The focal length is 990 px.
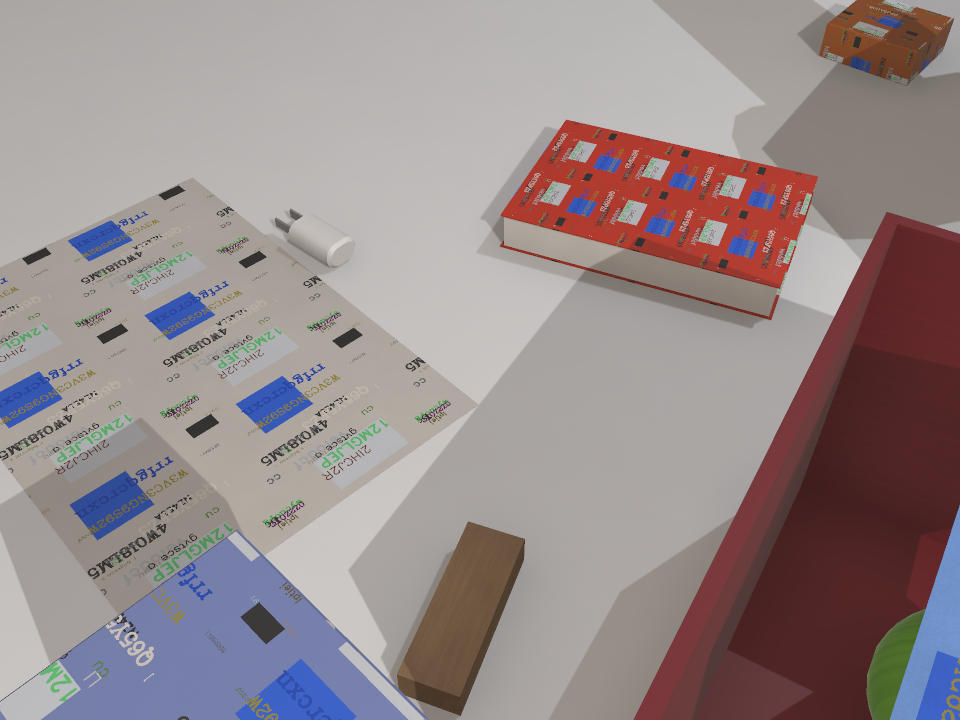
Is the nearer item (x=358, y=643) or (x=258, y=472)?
(x=358, y=643)

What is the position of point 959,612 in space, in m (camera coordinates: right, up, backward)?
(0.136, -0.071, -0.280)

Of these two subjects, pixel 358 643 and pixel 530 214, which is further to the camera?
pixel 530 214

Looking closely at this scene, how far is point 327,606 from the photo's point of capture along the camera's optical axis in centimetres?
46.1

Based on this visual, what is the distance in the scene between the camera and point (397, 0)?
0.889 metres

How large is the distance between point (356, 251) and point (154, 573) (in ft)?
0.830

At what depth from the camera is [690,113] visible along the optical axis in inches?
29.71

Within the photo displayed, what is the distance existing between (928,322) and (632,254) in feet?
0.739

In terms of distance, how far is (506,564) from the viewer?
0.456 meters

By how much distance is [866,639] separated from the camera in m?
0.444

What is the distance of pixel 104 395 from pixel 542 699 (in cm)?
29.8

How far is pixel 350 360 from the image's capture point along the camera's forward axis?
1.879 feet

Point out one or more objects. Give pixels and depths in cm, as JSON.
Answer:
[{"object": "box", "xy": [886, 38], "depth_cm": 77.4}, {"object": "block", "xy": [461, 618], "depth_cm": 43.6}]

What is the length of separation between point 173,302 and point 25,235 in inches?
5.18

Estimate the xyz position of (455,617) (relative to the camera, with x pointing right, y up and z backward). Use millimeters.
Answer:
(-11, -114, -437)

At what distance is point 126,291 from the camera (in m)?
0.616

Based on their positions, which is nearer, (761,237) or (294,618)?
(294,618)

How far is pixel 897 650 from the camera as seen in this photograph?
38.1 cm
